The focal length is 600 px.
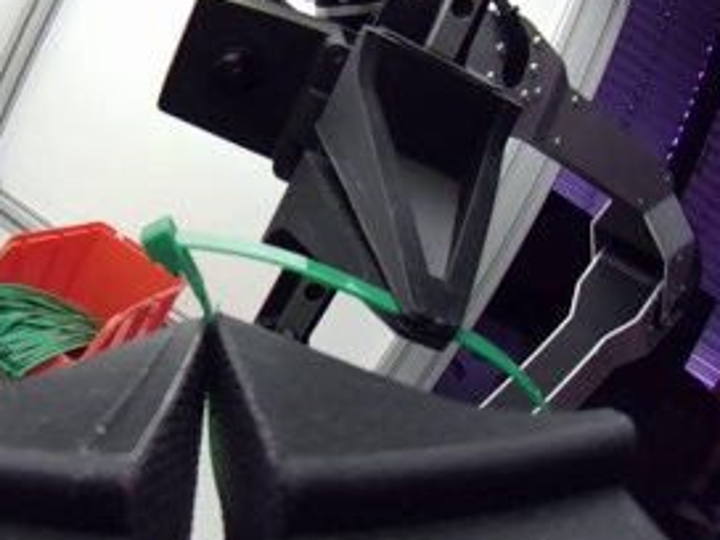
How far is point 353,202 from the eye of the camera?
0.13m

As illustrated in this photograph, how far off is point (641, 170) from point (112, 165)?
27.89 inches

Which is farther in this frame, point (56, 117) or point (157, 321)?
point (56, 117)

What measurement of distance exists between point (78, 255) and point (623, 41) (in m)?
2.49

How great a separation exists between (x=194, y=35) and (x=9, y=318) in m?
0.42

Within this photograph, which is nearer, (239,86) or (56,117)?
(239,86)

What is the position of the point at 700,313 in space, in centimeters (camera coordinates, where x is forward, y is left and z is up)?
(166.3, -107.1, -17.8)

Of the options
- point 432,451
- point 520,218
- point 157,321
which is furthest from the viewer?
point 520,218

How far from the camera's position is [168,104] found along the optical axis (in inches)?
7.12

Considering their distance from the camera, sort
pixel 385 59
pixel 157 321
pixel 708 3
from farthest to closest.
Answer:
1. pixel 708 3
2. pixel 157 321
3. pixel 385 59

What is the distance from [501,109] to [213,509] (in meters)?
0.50

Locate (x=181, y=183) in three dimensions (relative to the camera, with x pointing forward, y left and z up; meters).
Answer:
(0.807, 0.249, 0.119)

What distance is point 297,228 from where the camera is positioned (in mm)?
155

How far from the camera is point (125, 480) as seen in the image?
3.9cm

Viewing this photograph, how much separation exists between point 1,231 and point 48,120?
19.0 centimetres

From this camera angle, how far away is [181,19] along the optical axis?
764mm

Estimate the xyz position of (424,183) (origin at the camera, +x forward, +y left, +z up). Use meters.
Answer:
(0.142, -0.016, 0.020)

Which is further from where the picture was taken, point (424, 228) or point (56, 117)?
point (56, 117)

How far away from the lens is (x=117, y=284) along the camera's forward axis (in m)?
0.70

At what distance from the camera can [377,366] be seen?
79.3 cm

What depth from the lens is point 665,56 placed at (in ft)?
7.77

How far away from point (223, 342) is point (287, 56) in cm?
11.9

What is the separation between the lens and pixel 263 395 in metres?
0.06
